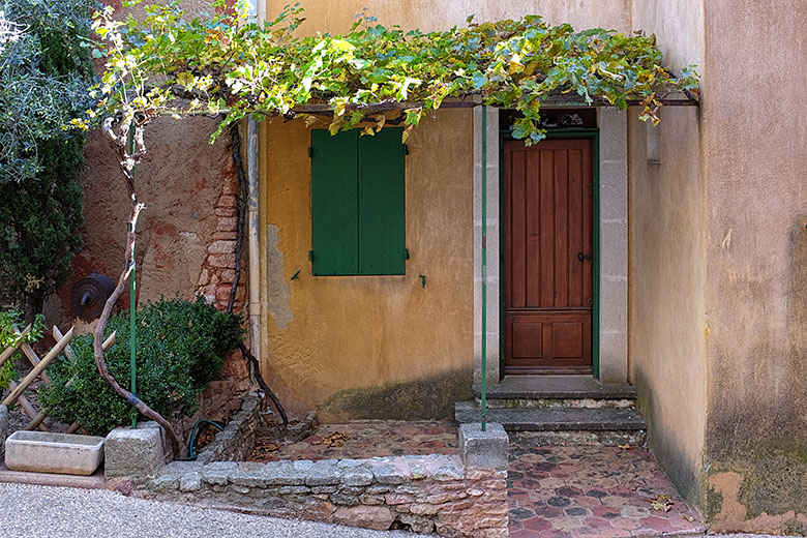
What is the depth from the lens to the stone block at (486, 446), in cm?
454.7
